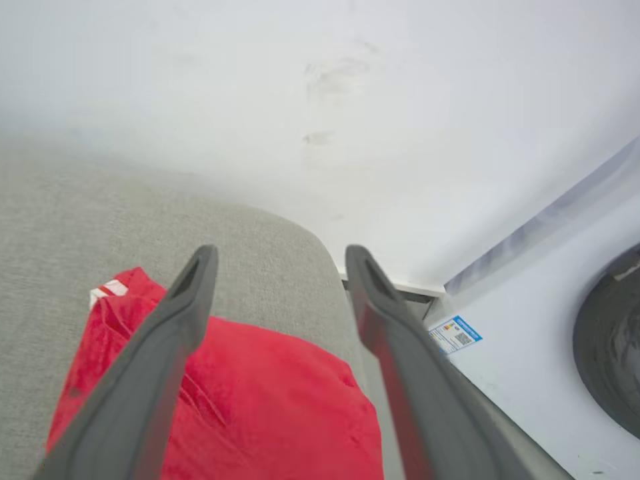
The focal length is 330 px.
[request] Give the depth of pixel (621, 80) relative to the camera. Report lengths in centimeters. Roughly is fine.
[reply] 47
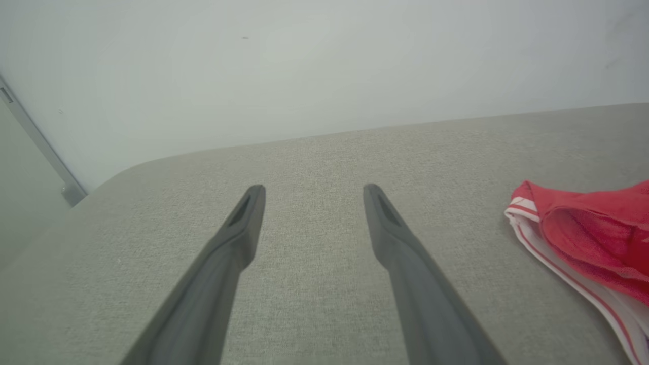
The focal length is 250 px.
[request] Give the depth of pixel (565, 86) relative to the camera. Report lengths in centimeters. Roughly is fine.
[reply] 58
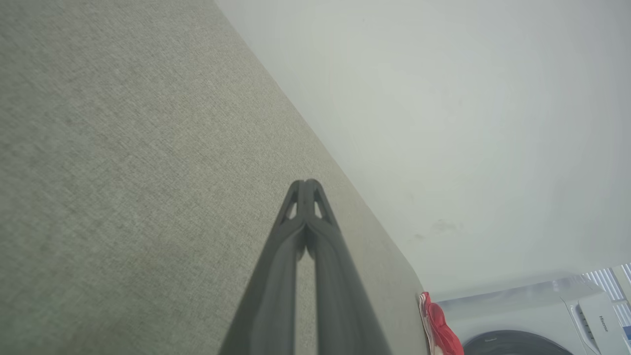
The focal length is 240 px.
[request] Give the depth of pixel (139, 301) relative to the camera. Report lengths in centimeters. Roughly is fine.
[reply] 13
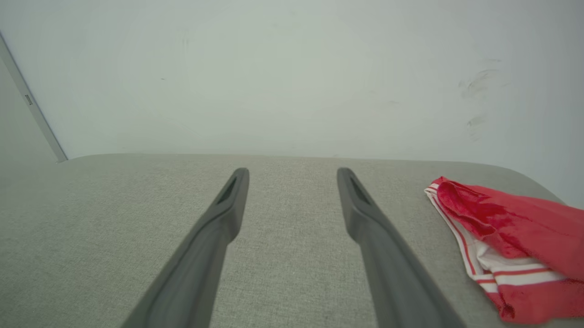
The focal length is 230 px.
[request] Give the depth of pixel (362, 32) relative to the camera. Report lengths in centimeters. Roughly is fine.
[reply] 51
